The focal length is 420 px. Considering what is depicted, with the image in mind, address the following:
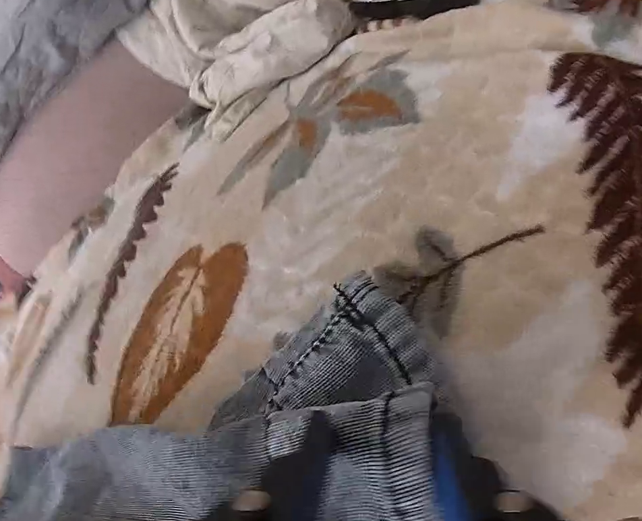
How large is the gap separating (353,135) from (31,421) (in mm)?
447

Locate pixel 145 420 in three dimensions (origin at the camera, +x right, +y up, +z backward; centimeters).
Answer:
(-11.9, -10.0, -24.1)

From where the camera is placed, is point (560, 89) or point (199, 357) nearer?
point (560, 89)

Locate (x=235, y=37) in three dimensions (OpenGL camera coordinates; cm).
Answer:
(-9.1, 22.6, -37.0)

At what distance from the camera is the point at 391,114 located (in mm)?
248

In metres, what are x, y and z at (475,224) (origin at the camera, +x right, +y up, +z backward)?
(0.068, 0.017, -0.176)

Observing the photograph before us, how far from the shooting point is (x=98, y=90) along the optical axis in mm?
451

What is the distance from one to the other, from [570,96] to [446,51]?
103mm

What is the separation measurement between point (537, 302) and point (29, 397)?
0.52 meters

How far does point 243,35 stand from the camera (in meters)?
0.36

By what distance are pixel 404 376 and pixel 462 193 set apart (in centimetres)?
10.0

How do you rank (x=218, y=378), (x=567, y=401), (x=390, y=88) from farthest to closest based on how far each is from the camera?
1. (x=390, y=88)
2. (x=218, y=378)
3. (x=567, y=401)

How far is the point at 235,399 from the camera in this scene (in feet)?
0.66

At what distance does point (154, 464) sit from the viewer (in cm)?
17.2

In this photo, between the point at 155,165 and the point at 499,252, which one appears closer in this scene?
the point at 499,252

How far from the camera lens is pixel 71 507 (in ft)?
0.69

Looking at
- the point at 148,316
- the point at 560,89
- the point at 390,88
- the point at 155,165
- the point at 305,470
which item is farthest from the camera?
the point at 155,165

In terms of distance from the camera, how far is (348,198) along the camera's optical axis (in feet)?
0.76

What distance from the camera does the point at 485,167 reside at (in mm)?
189

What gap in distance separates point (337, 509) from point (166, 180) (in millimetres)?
374

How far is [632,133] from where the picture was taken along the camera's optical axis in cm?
14.2

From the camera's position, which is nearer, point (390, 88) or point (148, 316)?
point (390, 88)

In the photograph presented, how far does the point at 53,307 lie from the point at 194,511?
43.1 cm
